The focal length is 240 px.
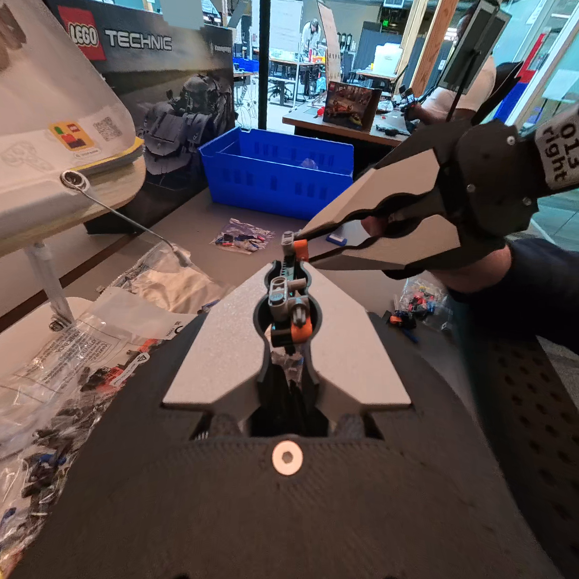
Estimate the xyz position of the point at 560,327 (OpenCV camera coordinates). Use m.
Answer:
(0.319, 0.045, 0.286)

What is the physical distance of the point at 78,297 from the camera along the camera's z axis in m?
0.301

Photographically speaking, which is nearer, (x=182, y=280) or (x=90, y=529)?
(x=90, y=529)

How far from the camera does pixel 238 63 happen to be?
301.7 centimetres

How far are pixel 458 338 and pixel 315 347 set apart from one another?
1.062 ft

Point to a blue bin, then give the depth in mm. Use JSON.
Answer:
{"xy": [275, 175], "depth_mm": 438}

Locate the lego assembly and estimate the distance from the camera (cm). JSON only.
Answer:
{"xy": [286, 300], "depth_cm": 9.8}

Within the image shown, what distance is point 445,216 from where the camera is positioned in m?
0.164

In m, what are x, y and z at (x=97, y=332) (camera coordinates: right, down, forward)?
(-0.193, 0.044, 0.245)

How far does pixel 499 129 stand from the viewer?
0.155 m

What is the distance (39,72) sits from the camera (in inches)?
5.80

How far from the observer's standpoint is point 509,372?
0.265 m

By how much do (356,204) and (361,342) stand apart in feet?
0.321

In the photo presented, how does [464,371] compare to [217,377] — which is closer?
[217,377]

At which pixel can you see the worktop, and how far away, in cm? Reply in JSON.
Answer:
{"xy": [200, 232], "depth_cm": 42.8}

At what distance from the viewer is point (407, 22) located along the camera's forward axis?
181.11 inches

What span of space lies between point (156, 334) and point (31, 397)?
9.8cm

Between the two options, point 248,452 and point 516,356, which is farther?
point 516,356

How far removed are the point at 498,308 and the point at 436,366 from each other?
0.117 m

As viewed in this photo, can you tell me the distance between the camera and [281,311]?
9.7 cm
